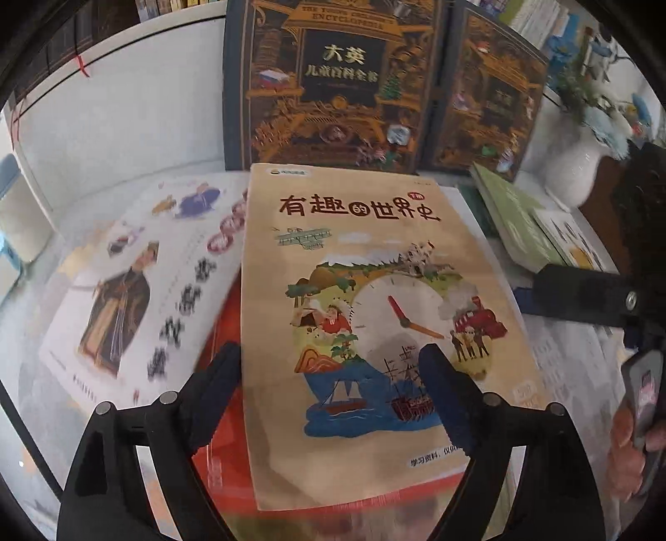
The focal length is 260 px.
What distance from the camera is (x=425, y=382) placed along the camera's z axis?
0.099 metres

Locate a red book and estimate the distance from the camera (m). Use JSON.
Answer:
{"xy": [224, 457], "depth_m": 0.087}

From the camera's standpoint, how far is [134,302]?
0.423 feet

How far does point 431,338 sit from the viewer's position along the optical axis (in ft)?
0.403

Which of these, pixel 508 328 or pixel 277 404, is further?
pixel 508 328

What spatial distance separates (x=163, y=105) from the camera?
0.180m

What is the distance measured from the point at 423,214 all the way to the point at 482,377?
0.126 meters

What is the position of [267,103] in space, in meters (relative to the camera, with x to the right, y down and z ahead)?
(-0.055, -0.151, 0.180)

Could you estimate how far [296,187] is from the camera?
0.177m

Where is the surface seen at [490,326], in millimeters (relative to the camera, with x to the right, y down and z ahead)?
(96, 29, 130)

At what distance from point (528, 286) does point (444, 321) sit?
0.107 meters

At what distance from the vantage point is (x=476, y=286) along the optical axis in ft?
0.485

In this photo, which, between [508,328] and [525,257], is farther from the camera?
[525,257]

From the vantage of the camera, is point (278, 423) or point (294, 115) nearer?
point (278, 423)

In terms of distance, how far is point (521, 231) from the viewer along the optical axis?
7.19 inches

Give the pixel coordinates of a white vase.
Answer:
(582, 174)

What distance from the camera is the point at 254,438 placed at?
0.088 m

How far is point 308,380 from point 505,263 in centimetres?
18.4

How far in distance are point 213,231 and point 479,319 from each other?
0.180m
